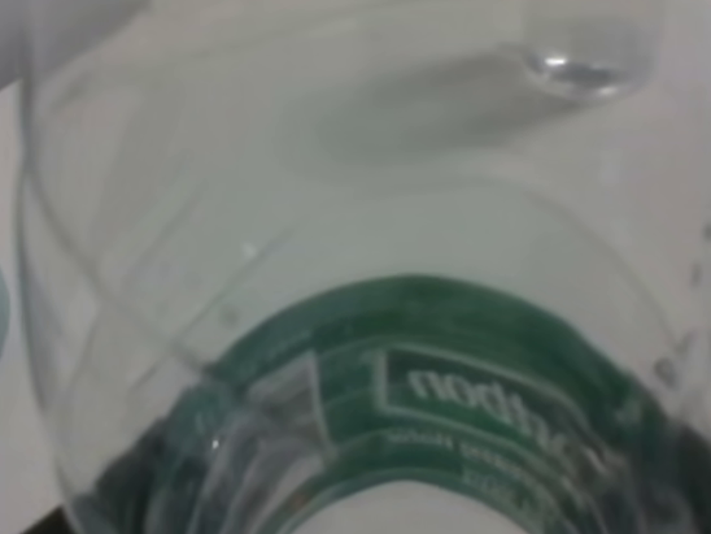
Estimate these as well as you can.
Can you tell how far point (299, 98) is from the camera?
0.284 m
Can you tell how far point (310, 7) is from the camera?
0.310 m
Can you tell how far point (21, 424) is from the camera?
0.188 m
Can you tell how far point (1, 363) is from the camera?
0.205 m
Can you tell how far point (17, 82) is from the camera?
0.326 m
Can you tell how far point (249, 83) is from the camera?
0.287 m
